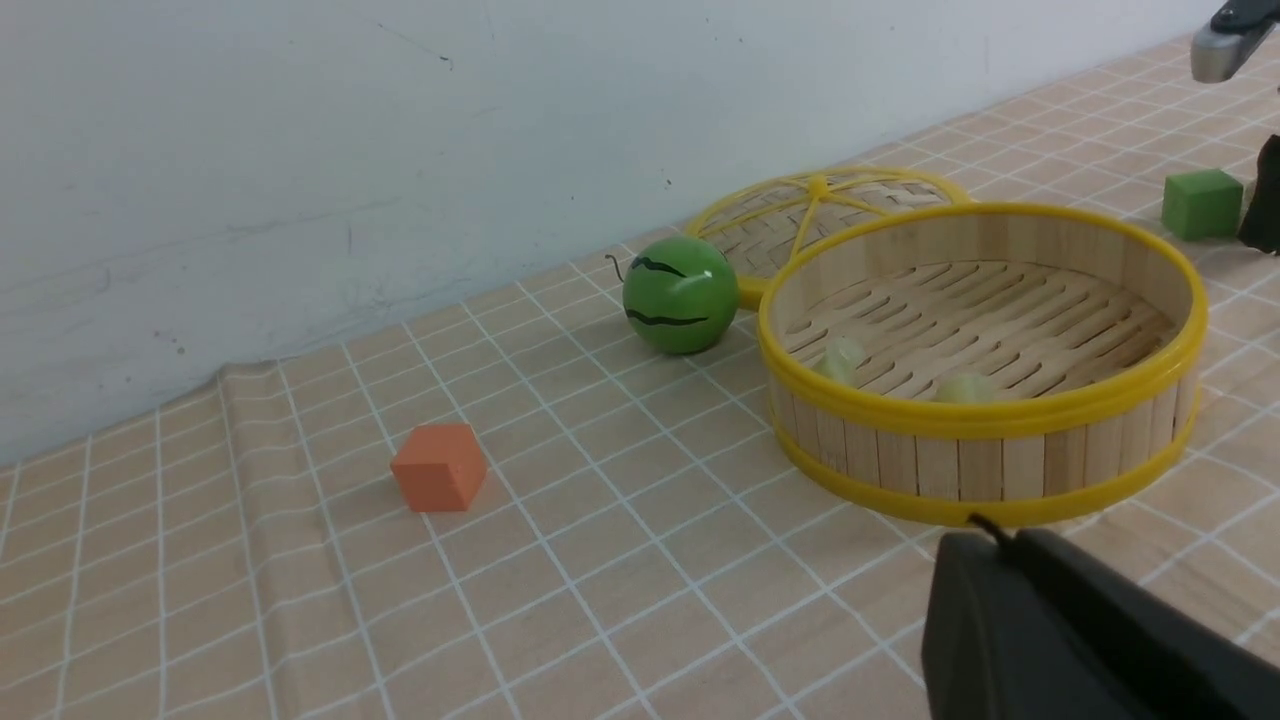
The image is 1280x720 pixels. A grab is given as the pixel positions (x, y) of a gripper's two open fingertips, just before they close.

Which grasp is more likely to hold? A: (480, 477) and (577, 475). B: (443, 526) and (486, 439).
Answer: B

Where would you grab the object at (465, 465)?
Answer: [[371, 495], [523, 467]]

